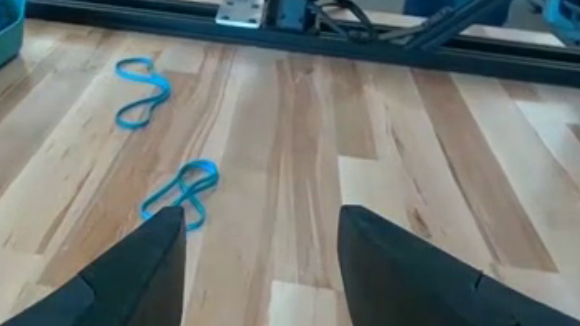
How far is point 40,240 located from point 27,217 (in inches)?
0.94

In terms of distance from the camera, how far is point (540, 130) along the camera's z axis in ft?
1.70

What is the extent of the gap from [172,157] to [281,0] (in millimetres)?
262

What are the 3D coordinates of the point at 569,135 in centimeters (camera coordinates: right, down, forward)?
(24.9, -2.6, 52.0)

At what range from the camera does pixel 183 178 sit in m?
0.37

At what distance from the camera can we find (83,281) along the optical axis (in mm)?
69

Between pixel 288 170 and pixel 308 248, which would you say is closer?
pixel 308 248

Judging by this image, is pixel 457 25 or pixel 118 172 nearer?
pixel 118 172

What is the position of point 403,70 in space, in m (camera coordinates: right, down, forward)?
(0.119, -0.099, 0.594)

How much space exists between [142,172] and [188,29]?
263 mm

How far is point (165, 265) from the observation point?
79 mm

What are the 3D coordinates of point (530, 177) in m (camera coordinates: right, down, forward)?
(0.186, 0.010, 0.447)

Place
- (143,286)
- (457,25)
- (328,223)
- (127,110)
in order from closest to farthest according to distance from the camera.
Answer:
(143,286) → (328,223) → (127,110) → (457,25)

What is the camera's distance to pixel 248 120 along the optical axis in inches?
17.90

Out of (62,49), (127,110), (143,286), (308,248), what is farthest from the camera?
(62,49)

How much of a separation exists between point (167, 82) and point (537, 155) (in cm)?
32.7

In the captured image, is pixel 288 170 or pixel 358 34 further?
pixel 358 34

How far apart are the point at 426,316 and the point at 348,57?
1.786 feet

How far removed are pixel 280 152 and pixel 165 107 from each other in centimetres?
11.1

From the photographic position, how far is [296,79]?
54.0 centimetres

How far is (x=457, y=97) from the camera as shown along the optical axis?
0.55 m

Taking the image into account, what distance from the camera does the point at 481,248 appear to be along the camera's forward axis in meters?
0.36

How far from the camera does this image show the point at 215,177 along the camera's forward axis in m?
0.38
